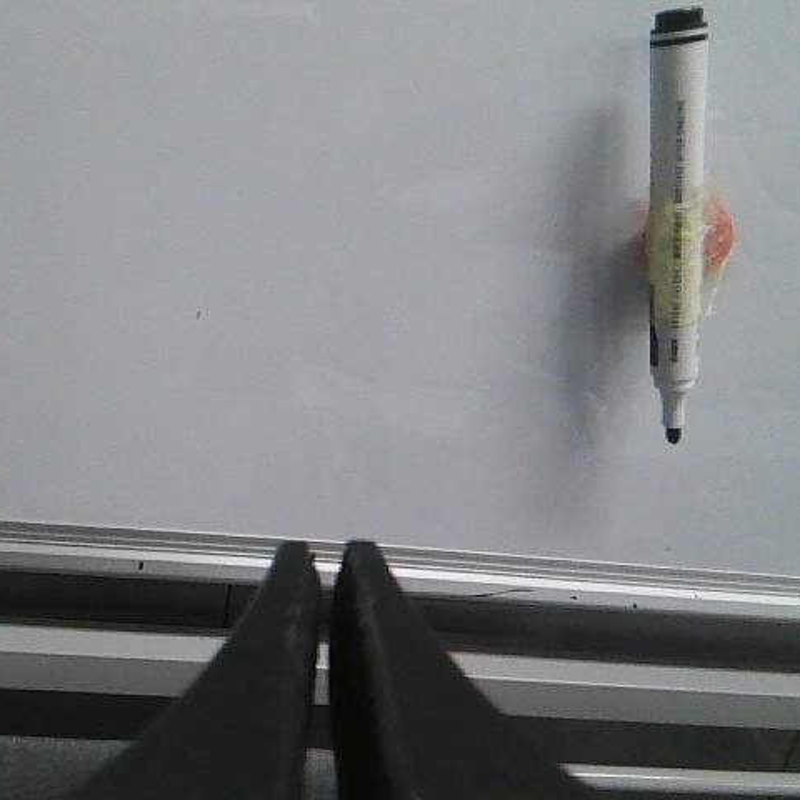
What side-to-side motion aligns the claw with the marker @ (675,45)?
0.098 m right
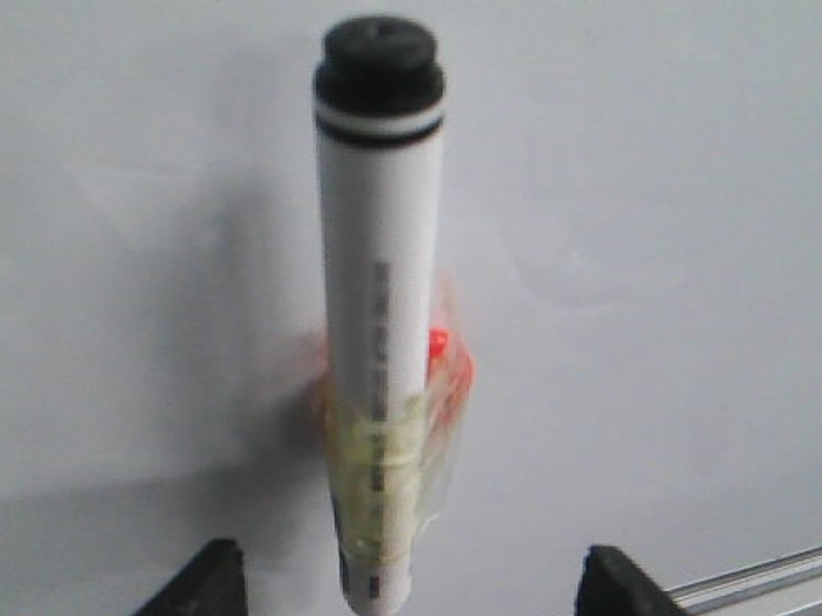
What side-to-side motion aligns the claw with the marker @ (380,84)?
0.004 m left
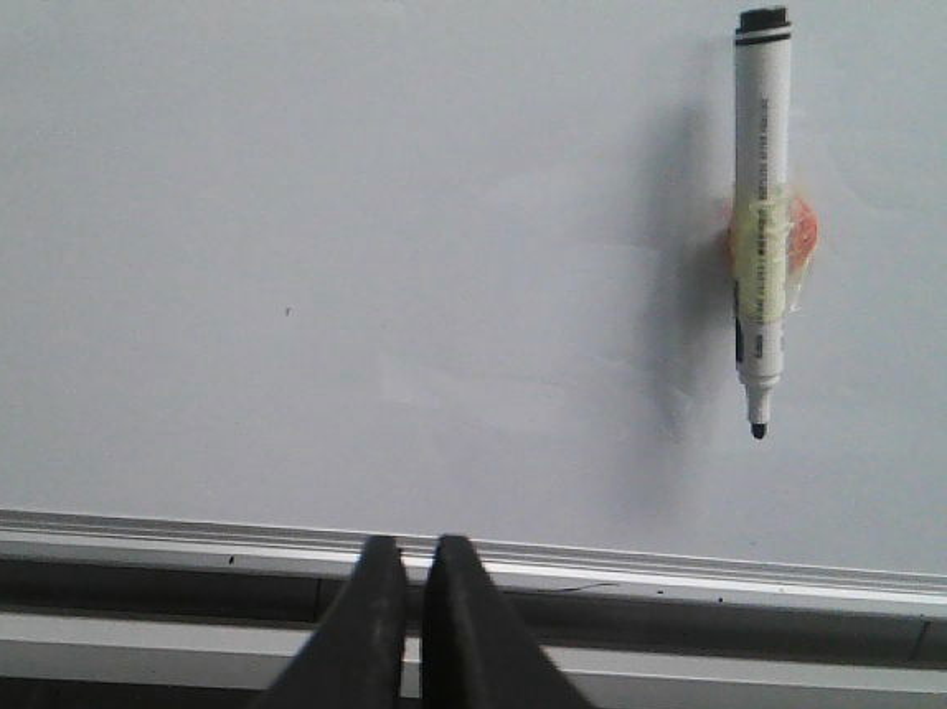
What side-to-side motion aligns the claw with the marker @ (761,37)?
0.098 m right
